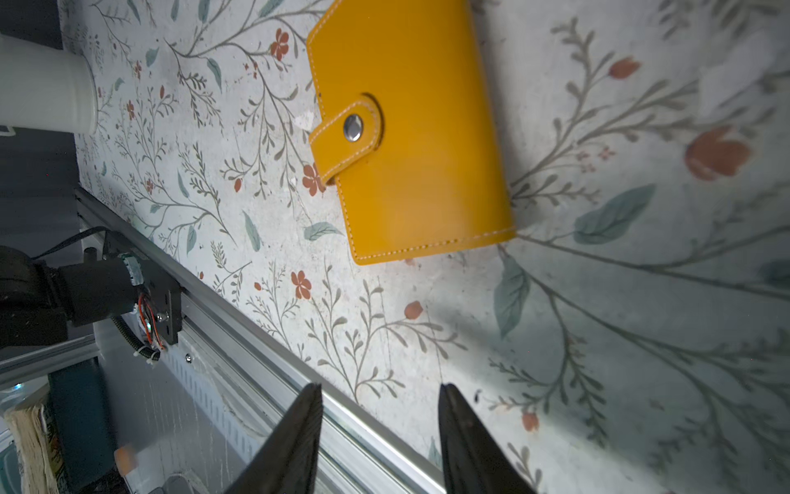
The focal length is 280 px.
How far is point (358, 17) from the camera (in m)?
0.107
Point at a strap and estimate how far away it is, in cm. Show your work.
Position in the image: (335, 153)
Opposite edges: (331, 117), (360, 158)
Size in pixels = √((360 − 331)² + (158 − 117)²) = 50 px
Actual size ≈ 2.2 cm
Depth = focal length × actual size / size in pixels = 280 × 2.2 / 50 = 12.3 cm
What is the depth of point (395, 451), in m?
0.152
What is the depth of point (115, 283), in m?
0.301
